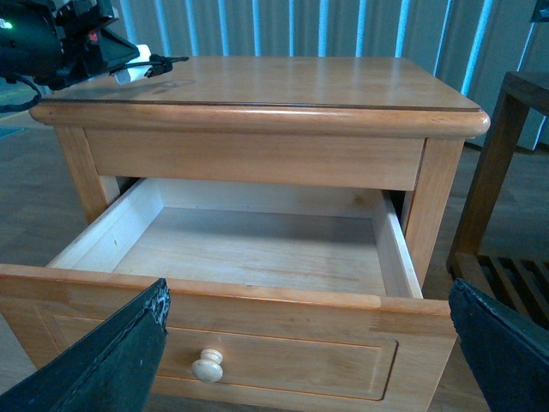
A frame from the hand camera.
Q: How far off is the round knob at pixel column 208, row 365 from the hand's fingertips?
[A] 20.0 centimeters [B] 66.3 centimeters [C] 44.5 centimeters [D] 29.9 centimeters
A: [A]
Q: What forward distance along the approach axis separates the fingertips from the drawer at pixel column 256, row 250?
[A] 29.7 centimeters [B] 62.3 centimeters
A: [A]
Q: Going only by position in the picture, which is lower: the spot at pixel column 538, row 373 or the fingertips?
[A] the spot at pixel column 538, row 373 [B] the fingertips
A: [A]
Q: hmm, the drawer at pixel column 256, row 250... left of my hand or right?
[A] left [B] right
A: [A]
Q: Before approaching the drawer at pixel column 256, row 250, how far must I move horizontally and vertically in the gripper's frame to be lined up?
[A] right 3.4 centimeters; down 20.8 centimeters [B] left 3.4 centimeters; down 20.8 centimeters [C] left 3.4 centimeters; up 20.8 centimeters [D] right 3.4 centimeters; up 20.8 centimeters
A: [B]
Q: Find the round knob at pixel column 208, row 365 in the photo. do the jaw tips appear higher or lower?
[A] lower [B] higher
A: [B]
